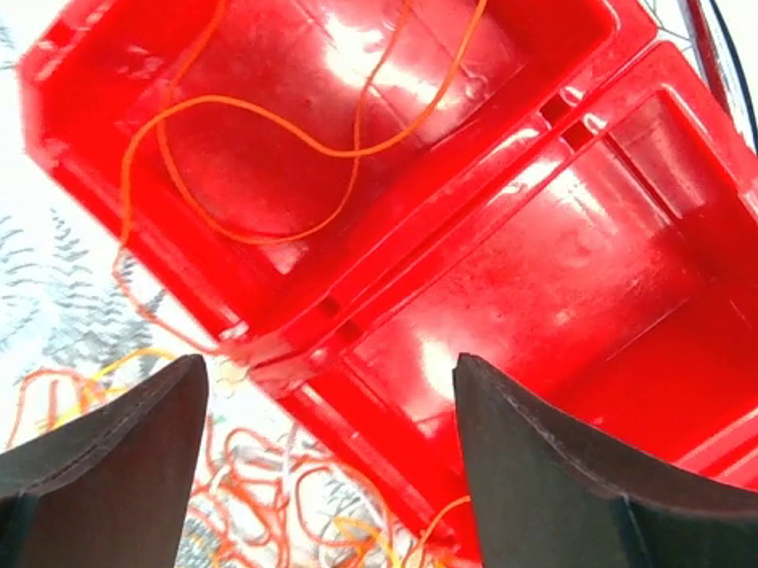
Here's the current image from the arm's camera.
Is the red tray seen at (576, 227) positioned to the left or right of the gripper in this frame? right
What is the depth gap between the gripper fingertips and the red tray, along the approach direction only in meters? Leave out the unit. 0.108
